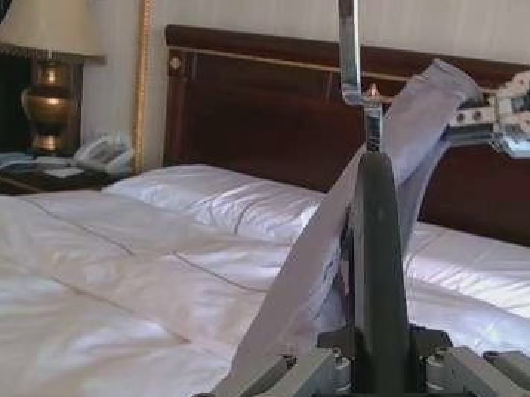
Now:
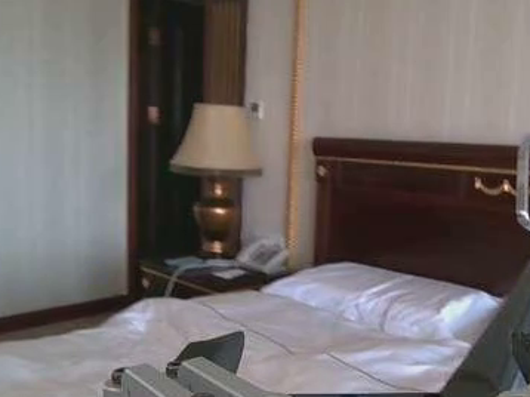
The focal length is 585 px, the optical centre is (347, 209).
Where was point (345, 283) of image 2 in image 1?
[197, 186]
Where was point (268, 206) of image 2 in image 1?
[112, 100]
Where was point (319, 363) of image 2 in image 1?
[163, 265]
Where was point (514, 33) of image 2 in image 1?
out of view
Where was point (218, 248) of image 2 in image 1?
[51, 144]
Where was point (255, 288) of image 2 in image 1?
[94, 188]
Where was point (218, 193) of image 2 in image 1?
[51, 80]
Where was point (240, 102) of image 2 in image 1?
out of view
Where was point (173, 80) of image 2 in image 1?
out of view
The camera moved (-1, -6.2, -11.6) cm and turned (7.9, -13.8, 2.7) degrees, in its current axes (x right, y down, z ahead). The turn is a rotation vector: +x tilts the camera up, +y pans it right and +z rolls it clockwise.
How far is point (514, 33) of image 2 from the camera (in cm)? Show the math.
Same point in image 1: out of view, so can't triangulate
Estimated depth ≈ 205.5 cm
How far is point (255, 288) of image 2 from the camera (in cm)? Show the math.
Same point in image 1: (94, 188)
Lens distortion: small
Corrected for the turn = (94, 188) rotated by (-7.9, 13.8, -2.7) degrees = (249, 276)
Parallax in y = 276 - 288 = -12 px
Pixels from centre = 276 - 209 = 67 px
Depth = (focal length × move down - pixels from centre × move ahead) / parallax = (585 × (-6.2) - 67 × (-11.6)) / (-12) = (-3627 - (-777.2)) / (-12) = -2849.8 / (-12) = 237.5 cm
